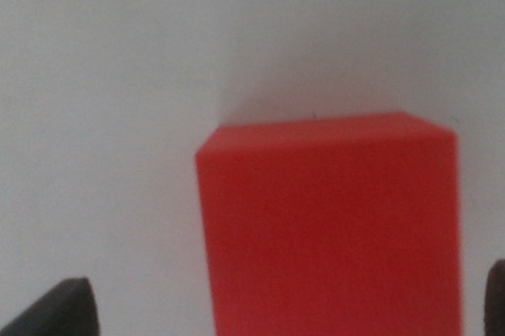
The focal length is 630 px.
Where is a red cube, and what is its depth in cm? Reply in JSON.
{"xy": [327, 191], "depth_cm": 12.7}
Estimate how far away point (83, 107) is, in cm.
16.4
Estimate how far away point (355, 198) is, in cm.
12.8
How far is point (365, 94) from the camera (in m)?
0.165
